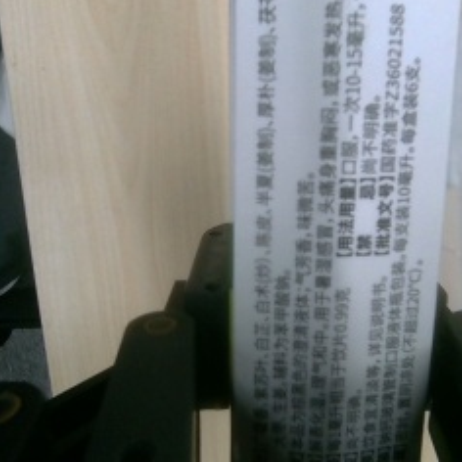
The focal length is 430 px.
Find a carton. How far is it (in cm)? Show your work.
Location: (345, 169)
Opposite edges: (235, 227), (441, 227)
Span in the image = 441 - 235 = 206 px
Actual span ≈ 3.2 cm
Distance from the camera = focal length × actual span / span in the image = 430 × 3.2 / 206 = 6.7 cm
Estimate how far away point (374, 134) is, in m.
0.06
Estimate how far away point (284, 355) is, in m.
0.07
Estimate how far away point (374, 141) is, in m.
0.06
